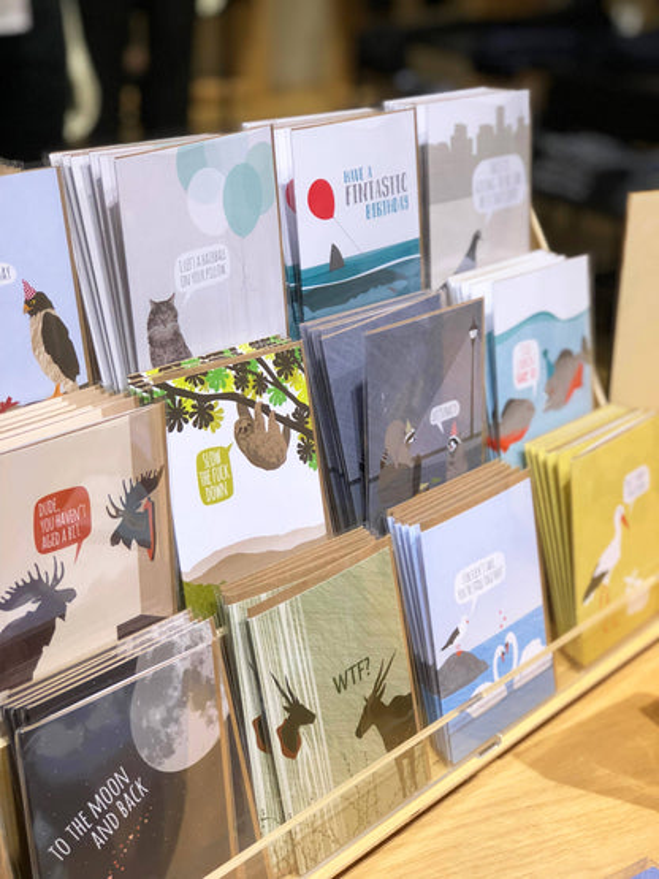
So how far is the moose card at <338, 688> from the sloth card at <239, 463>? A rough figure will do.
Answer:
Roughly 162 mm
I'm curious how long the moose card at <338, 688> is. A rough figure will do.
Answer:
Roughly 178 mm
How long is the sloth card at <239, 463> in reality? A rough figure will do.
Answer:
Roughly 153 mm
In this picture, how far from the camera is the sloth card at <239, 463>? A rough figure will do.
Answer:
Roughly 970 mm
